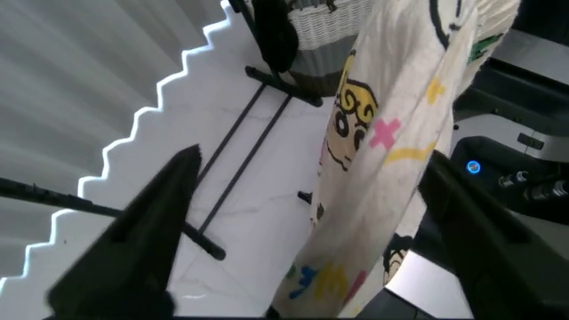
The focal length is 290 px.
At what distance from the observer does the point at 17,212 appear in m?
1.174

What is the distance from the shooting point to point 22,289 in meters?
1.233

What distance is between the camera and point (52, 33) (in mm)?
996

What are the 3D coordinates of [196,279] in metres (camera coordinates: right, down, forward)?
(-0.327, 0.445, 1.083)

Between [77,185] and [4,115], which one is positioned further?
[77,185]

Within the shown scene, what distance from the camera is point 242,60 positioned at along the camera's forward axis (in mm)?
1398

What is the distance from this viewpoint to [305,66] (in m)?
0.997

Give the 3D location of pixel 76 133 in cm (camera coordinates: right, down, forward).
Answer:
(-89.9, -12.6, 123.6)

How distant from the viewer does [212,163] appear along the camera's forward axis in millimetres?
1236

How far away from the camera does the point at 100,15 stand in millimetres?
1090

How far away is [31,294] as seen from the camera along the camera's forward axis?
121.8cm

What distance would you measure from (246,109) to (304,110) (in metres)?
0.264

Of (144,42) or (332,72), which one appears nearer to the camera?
(332,72)

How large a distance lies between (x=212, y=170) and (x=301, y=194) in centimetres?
40.9

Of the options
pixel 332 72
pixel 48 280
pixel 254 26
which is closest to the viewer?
pixel 254 26

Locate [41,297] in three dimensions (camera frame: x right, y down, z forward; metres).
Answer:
(-1.018, 0.570, 1.199)

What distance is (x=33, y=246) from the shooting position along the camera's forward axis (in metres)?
1.275

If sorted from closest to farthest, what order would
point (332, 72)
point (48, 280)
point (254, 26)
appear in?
1. point (254, 26)
2. point (332, 72)
3. point (48, 280)

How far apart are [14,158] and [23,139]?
84 mm

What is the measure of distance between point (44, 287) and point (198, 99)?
3.458ft

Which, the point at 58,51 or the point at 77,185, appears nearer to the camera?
the point at 58,51

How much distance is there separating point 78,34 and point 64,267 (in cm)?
96.7

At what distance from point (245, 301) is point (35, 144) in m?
1.018
